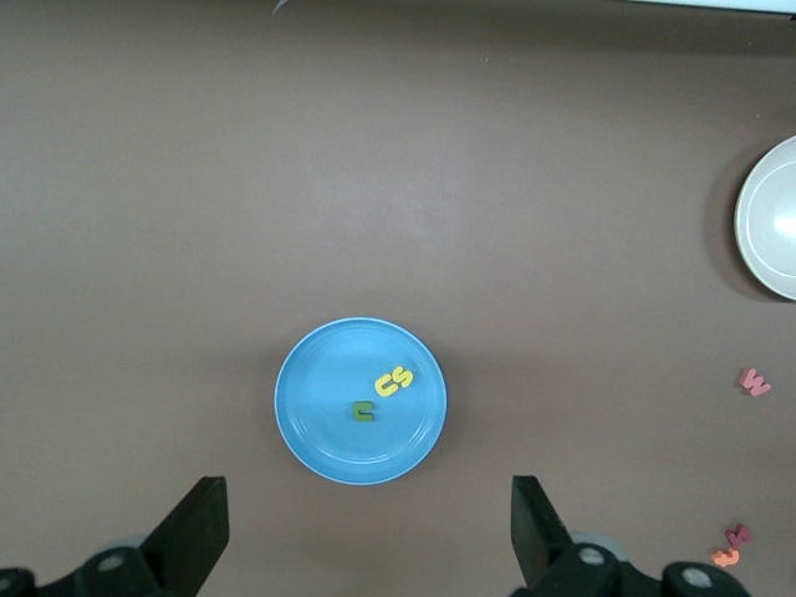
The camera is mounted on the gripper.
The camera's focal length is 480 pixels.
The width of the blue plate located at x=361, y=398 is 197 mm.
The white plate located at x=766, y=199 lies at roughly 561 mm from the camera.
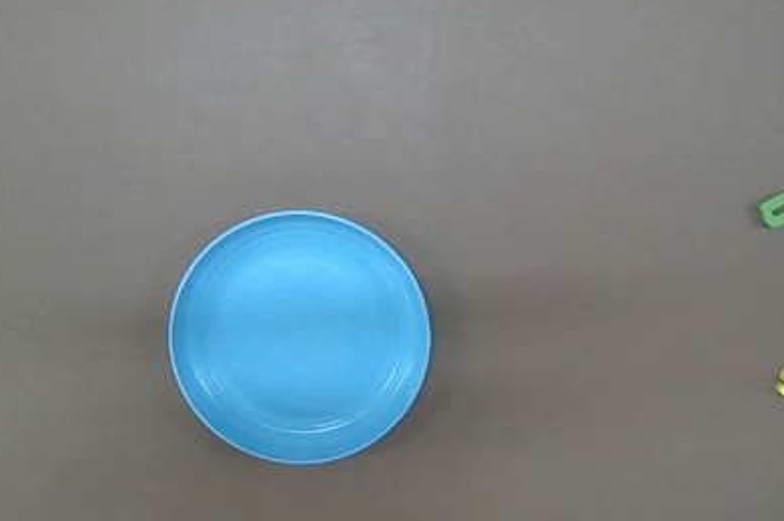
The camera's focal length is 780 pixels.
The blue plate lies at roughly 609 mm from the camera.
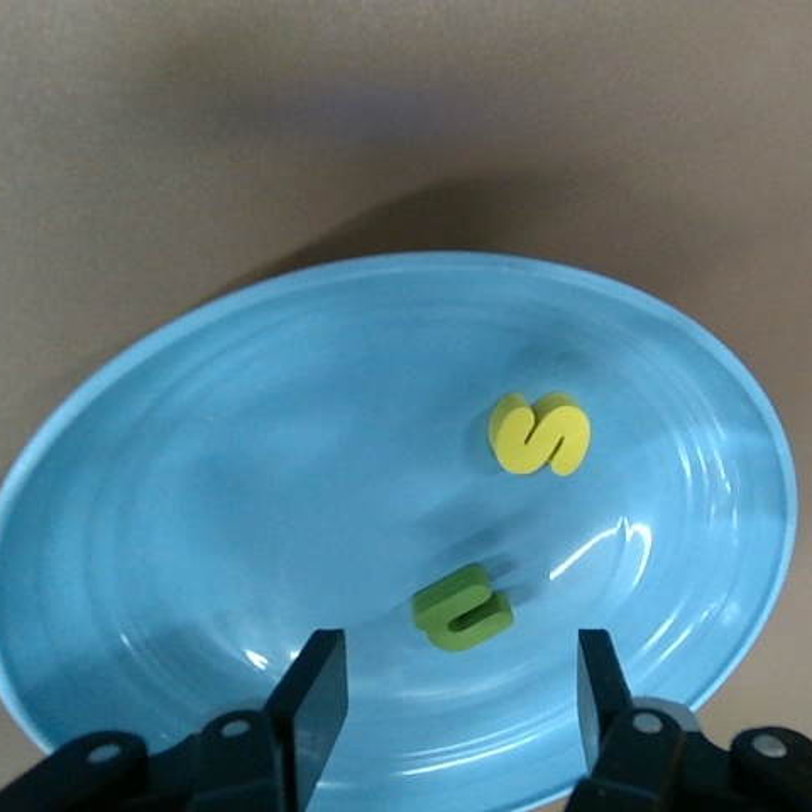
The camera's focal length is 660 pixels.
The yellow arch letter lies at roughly 162 mm from the camera.
